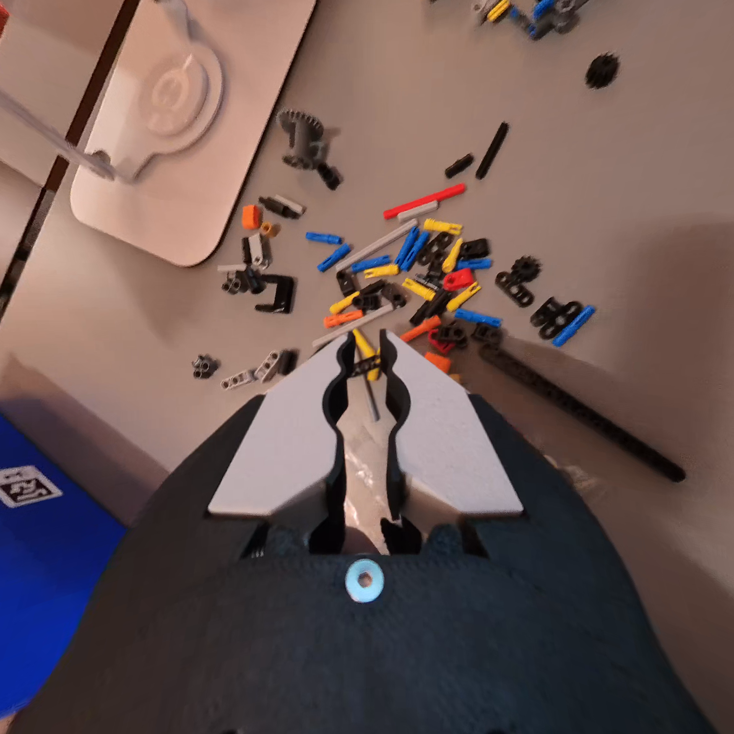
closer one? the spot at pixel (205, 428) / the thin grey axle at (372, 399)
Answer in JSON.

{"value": "thin grey axle at (372, 399)"}

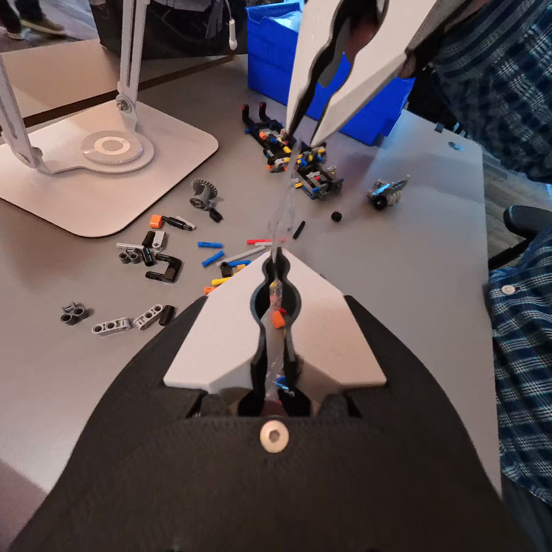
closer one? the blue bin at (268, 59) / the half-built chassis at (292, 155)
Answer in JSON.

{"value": "half-built chassis"}

